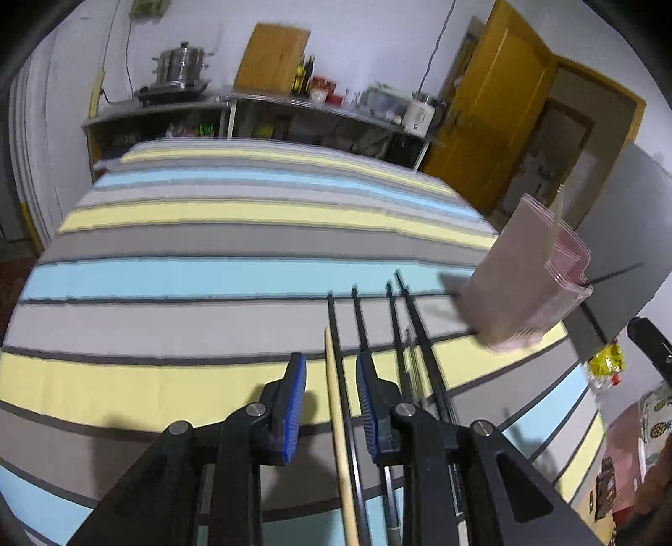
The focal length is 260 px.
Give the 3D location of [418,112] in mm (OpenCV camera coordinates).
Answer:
(435, -929, 1032)

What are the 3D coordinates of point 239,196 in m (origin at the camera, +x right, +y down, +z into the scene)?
(-0.117, -0.121, 0.291)

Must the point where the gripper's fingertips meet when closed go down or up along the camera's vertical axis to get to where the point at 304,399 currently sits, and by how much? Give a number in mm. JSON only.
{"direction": "down", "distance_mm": 35}

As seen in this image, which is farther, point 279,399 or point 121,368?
point 121,368

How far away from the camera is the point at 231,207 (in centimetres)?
27.2

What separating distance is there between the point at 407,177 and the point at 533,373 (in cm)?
47.7

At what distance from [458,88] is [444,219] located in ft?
4.272

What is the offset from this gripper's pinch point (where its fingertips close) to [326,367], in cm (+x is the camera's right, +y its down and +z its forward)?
(-0.5, 1.8, 4.9)

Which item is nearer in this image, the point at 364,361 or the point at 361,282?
the point at 364,361

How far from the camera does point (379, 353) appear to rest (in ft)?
0.652

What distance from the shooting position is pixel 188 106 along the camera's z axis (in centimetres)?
72.5

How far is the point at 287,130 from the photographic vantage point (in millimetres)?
1258

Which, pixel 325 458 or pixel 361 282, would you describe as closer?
pixel 325 458

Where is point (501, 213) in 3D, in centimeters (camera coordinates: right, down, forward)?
(239.2, -114.1, 297.0)

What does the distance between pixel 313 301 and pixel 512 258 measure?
0.663 feet

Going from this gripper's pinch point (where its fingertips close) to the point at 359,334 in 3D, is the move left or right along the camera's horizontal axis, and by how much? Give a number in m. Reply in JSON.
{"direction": "right", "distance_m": 0.022}

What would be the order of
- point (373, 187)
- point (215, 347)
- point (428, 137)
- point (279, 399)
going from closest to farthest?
point (279, 399)
point (215, 347)
point (373, 187)
point (428, 137)

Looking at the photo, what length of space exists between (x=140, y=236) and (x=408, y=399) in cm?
28.8

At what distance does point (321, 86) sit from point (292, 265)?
145.7 centimetres

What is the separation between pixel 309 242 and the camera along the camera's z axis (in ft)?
0.875

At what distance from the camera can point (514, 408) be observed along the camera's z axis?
193 mm

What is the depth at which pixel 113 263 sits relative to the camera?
174mm

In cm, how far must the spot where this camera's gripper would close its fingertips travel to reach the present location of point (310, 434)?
5.7

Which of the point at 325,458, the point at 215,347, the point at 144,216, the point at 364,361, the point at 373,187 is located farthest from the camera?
the point at 373,187

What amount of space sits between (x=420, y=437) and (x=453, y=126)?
1676 millimetres

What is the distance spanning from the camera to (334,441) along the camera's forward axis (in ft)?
0.476

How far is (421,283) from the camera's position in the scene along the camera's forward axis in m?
0.274
